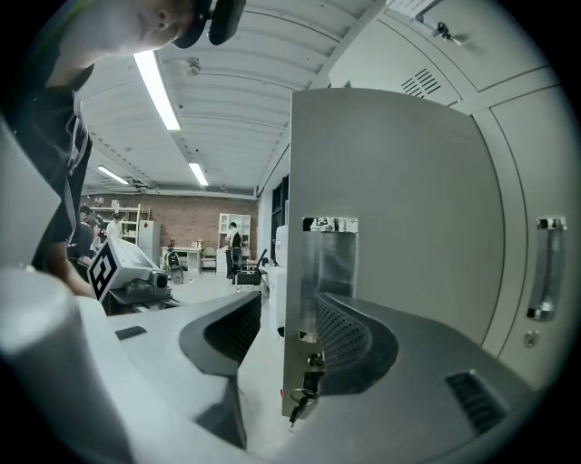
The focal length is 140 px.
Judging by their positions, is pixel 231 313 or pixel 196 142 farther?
pixel 196 142

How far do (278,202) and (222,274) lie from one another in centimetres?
272.9

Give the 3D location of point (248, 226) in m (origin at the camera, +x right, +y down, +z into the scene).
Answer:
(-1.351, 0.003, 4.509)

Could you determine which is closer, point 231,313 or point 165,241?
point 231,313

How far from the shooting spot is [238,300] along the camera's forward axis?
9.0 centimetres

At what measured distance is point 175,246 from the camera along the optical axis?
377.5 centimetres

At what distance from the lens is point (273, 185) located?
3.790 meters

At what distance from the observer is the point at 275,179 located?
3.448 meters

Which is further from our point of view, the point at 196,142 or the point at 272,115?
the point at 196,142

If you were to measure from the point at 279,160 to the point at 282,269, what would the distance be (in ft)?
6.882

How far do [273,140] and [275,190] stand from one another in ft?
6.008

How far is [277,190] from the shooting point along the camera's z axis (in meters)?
3.971

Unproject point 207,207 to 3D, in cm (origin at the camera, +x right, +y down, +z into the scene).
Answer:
(-271.8, -63.7, 419.9)

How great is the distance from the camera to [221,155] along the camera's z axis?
2.618 m

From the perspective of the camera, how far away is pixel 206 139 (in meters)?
2.024

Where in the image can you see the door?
(389, 217)

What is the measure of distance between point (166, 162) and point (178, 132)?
49.05 inches

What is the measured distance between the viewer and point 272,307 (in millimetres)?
1463
